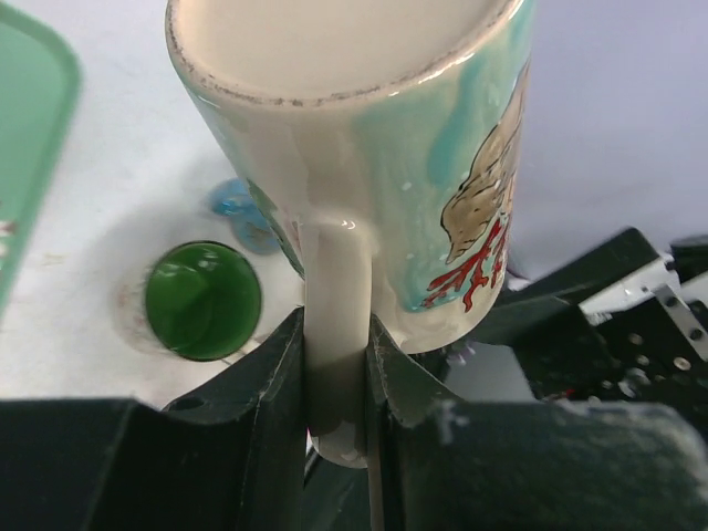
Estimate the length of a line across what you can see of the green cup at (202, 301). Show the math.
Actual size ~ 9.8 cm
Opposite edges: (144, 301), (261, 301)
Size in pixels = 261 - 144 = 117 px
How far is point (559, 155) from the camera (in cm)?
73.3
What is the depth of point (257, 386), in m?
0.083
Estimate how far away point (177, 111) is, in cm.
47.2
